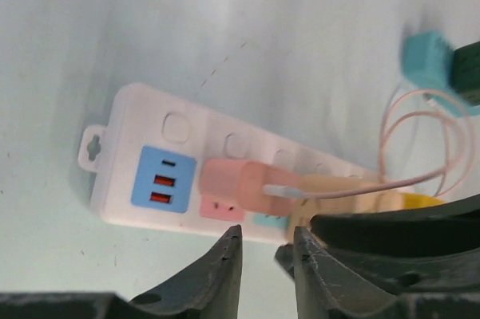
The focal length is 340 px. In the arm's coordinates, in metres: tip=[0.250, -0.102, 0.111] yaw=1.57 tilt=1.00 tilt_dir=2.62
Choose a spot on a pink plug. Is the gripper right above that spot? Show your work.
Pink plug: pixel (232, 182)
Where the gripper would land: (191, 216)
Offset right in the image ≈ 0.008 m
Offset up in the image ≈ 0.021 m
Image right, in the arm's axes = (cos(yaw), sin(yaw)) = (cos(1.57), sin(1.57)) = (0.001, 1.000)
Image up, in the arm's axes = (-sin(yaw), cos(yaw)) = (-1.000, 0.001)
Move = offset right × image right + offset up × image up = 0.008 × (0.001, 1.000) + 0.021 × (-1.000, 0.001) = (-0.021, 0.008) m
Target = tip + move = (0.250, -0.102) + (-0.021, 0.008) = (0.229, -0.094) m
Length of the move = √((-0.021)² + 0.008²) = 0.022 m
Lined up (within 0.02 m)? 0.022 ≥ 0.02, so no
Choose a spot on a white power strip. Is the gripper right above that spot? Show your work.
White power strip: pixel (163, 134)
Where the gripper would land: (191, 216)
Offset right in the image ≈ -0.017 m
Offset up in the image ≈ 0.049 m
Image right, in the arm's axes = (cos(yaw), sin(yaw)) = (cos(1.57), sin(1.57)) = (0.001, 1.000)
Image up, in the arm's axes = (-sin(yaw), cos(yaw)) = (-1.000, 0.001)
Move = offset right × image right + offset up × image up = -0.017 × (0.001, 1.000) + 0.049 × (-1.000, 0.001) = (-0.049, -0.017) m
Target = tip + move = (0.250, -0.102) + (-0.049, -0.017) = (0.201, -0.119) m
Length of the move = √((-0.049)² + (-0.017)²) = 0.052 m
Lined up (within 0.02 m)? 0.052 ≥ 0.02, so no
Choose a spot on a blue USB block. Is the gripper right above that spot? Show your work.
Blue USB block: pixel (165, 169)
Where the gripper would land: (191, 216)
Offset right in the image ≈ -0.016 m
Offset up in the image ≈ 0.029 m
Image right, in the arm's axes = (cos(yaw), sin(yaw)) = (cos(1.57), sin(1.57)) = (0.001, 1.000)
Image up, in the arm's axes = (-sin(yaw), cos(yaw)) = (-1.000, 0.001)
Move = offset right × image right + offset up × image up = -0.016 × (0.001, 1.000) + 0.029 × (-1.000, 0.001) = (-0.029, -0.016) m
Target = tip + move = (0.250, -0.102) + (-0.029, -0.016) = (0.221, -0.118) m
Length of the move = √((-0.029)² + (-0.016)²) = 0.033 m
Lined up (within 0.02 m)? 0.033 ≥ 0.02, so no
